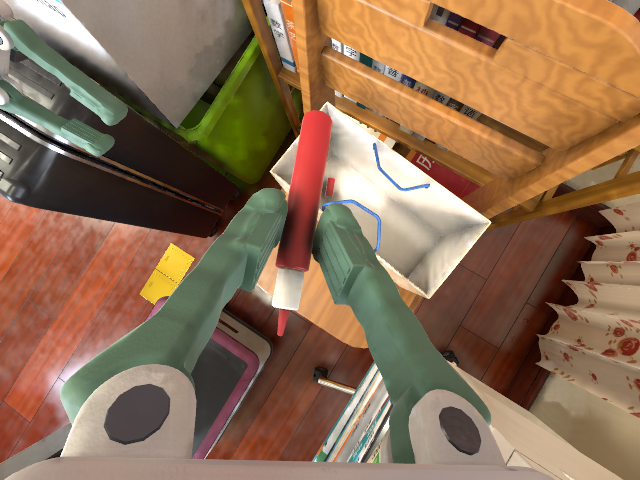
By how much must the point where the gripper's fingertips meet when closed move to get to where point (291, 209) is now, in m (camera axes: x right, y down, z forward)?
(-0.004, -0.006, -0.004)

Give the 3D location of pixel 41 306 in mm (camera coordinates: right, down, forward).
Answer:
(-1157, 276, 1174)

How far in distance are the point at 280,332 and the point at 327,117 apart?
0.106 metres

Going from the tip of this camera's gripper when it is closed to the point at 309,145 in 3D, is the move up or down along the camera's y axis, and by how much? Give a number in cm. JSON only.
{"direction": "up", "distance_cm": 3.8}

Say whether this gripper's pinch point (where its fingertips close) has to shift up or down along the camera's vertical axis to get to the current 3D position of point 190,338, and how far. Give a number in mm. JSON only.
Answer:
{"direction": "down", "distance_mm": 31}

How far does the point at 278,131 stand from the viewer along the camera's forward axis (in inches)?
41.26

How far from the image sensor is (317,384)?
1.047 metres

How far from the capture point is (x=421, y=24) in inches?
11.83

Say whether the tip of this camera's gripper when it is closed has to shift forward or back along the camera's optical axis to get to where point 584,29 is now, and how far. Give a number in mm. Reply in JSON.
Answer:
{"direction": "forward", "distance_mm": 91}

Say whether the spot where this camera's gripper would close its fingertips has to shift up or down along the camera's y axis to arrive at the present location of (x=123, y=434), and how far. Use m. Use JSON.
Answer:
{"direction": "down", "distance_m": 0.039}

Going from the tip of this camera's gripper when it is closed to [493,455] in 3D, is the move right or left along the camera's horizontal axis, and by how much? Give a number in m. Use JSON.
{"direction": "right", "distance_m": 0.046}

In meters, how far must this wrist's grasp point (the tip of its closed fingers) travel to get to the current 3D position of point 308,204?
0.010

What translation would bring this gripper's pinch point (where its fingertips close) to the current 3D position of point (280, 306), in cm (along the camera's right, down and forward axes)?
(-0.8, 3.7, -1.2)

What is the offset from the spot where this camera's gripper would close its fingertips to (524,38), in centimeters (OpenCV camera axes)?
(19.5, -17.5, 12.2)

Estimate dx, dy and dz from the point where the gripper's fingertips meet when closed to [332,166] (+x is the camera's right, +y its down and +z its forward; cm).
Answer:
(3.7, -15.5, 49.0)

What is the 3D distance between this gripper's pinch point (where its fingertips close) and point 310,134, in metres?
0.044

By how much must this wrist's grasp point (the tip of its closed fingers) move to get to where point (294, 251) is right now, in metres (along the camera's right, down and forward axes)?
(-0.002, 0.013, -0.009)

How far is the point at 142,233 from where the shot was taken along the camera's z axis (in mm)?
1160

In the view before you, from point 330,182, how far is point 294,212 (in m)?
0.489
